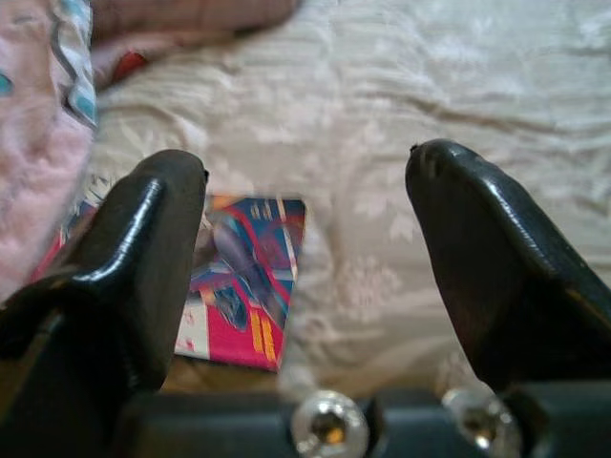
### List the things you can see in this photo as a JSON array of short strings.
["black gripper fingers", "silver screws", "colourful flat item with a printed picture", "beige floral fabric", "pink patterned cloth"]

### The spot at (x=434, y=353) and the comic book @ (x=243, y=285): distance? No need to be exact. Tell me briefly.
approx 6 inches

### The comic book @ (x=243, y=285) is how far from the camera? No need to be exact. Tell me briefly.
Roughly 12 inches.

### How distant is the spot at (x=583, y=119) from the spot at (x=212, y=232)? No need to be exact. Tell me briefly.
About 19 inches.

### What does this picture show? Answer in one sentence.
Two black gripper fingers reach over a beige floral fabric, with a colourful printed item lying behind the left finger and a pink patterned cloth at the left edge.

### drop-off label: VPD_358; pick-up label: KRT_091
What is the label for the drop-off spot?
The drop-off label is VPD_358.

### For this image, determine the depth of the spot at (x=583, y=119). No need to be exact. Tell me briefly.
About 19 inches.

